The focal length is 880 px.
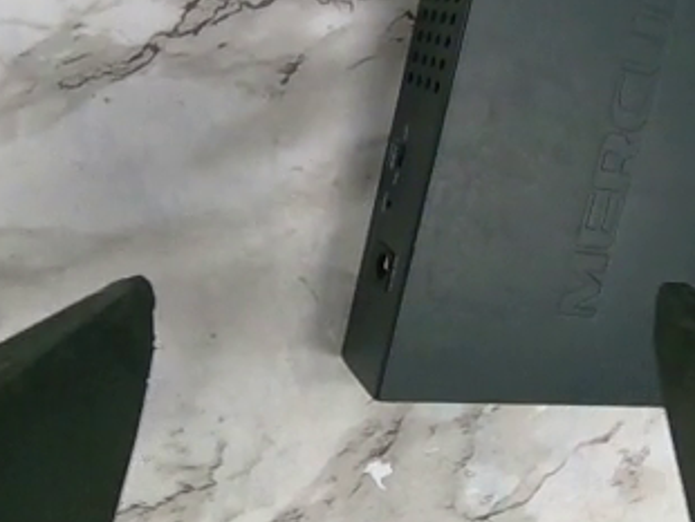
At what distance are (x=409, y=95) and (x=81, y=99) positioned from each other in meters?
0.071

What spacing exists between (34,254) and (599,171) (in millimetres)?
128

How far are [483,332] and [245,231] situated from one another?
0.060 m

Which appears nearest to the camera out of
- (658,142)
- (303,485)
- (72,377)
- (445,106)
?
(72,377)

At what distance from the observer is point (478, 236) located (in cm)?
19.9

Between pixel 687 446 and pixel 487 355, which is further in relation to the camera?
pixel 487 355

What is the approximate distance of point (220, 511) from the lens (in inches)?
9.04

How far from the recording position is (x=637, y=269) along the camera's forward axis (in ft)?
0.716

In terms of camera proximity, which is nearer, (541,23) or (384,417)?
(541,23)

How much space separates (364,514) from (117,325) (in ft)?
0.421

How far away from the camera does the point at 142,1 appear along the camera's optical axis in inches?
7.24

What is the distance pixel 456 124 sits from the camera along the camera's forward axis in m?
0.189

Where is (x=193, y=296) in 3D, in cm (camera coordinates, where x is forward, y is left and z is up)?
(20.9, 3.5, -0.8)

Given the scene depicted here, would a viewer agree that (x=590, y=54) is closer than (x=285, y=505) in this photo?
Yes

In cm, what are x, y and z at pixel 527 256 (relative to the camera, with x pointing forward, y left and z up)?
(20.6, -4.3, 0.1)

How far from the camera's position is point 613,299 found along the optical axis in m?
0.219

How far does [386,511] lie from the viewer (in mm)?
248

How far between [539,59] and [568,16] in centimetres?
1.2

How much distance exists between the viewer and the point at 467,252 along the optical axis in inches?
7.87

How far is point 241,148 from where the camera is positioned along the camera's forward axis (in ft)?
0.659

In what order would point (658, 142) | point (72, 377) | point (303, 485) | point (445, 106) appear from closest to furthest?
point (72, 377) < point (445, 106) < point (658, 142) < point (303, 485)

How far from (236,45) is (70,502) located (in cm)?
10.6

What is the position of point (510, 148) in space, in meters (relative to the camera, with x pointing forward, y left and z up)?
(0.195, -0.037, 0.025)
